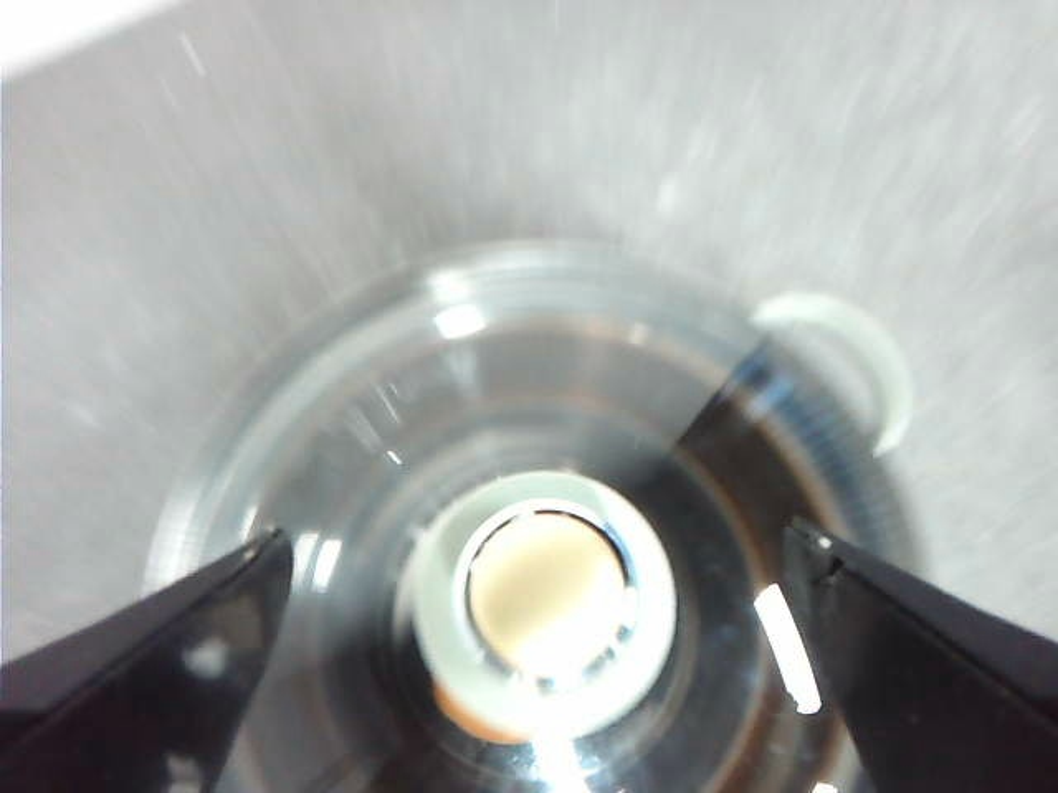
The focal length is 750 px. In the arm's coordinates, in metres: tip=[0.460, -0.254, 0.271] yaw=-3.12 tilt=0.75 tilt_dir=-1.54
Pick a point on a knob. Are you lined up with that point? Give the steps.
Knob: pixel (546, 597)
Where the gripper would land if it went straight down: (543, 593)
Offset right in the image: about 0.000 m
Offset up in the image: about 0.000 m
Image right, in the arm's axes = (cos(yaw), sin(yaw)) = (cos(-3.12), sin(-3.12)) = (-1.000, -0.022)
Image up, in the arm's axes = (-sin(yaw), cos(yaw)) = (0.022, -1.000)
Move = offset right * image right + offset up * image up = 0.000 * (-1.000, -0.022) + 0.000 * (0.022, -1.000) = (0.000, 0.000) m
Target = tip + move = (0.460, -0.254) + (0.000, 0.000) = (0.460, -0.254) m
Length of the move = sqrt(0.000^2 + 0.000^2) = 0.000 m
Lined up (within 0.02 m)? 0.000 < 0.02, so yes
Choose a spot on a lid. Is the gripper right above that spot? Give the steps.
Lid: pixel (333, 430)
Where the gripper would land if it went straight down: (543, 593)
Offset right in the image: about -0.076 m
Offset up in the image: about 0.066 m
Image right, in the arm's axes = (cos(yaw), sin(yaw)) = (cos(-3.12), sin(-3.12)) = (-1.000, -0.022)
Image up, in the arm's axes = (-sin(yaw), cos(yaw)) = (0.022, -1.000)
Move = offset right * image right + offset up * image up = -0.076 * (-1.000, -0.022) + 0.066 * (0.022, -1.000) = (0.077, -0.064) m
Target = tip + move = (0.460, -0.254) + (0.077, -0.064) = (0.537, -0.318) m
Length of the move = sqrt(0.077^2 + (-0.064)^2) = 0.100 m
Lined up (within 0.02 m)? 0.100 >= 0.02, so no
